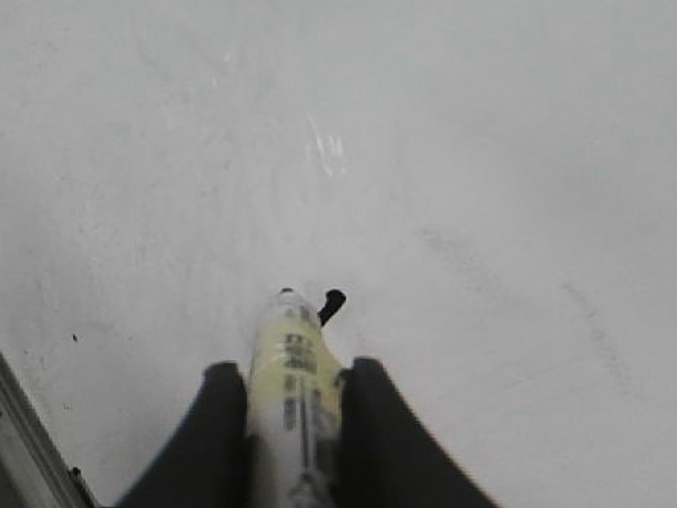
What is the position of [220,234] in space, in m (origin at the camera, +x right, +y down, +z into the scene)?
(-0.037, -0.006, 0.231)

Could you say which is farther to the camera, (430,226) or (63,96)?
(63,96)

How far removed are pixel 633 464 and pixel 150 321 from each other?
0.469ft

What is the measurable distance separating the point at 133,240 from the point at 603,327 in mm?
146

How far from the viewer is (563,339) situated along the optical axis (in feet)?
0.608

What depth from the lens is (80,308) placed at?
250 millimetres

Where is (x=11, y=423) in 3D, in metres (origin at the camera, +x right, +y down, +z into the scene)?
(-0.111, 0.057, 0.253)

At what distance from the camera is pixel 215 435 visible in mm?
89

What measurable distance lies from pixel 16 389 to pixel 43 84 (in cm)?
11.1

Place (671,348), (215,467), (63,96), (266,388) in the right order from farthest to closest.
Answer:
(63,96), (671,348), (266,388), (215,467)

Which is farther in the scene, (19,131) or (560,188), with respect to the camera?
(19,131)

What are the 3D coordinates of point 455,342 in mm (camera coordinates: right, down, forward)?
(30, 23, 196)

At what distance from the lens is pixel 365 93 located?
0.706ft

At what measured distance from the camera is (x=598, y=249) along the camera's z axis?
184 mm

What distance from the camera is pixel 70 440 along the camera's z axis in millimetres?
245

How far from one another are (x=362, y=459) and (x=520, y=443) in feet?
0.358

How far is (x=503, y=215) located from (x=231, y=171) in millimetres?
86

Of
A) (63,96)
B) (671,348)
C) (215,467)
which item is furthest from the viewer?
(63,96)

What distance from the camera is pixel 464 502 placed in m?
0.078

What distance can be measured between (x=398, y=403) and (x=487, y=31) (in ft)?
0.437

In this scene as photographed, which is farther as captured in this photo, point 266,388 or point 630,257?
point 630,257

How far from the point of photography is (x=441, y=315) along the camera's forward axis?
0.651 ft

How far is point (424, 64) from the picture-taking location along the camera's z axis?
20.8 cm
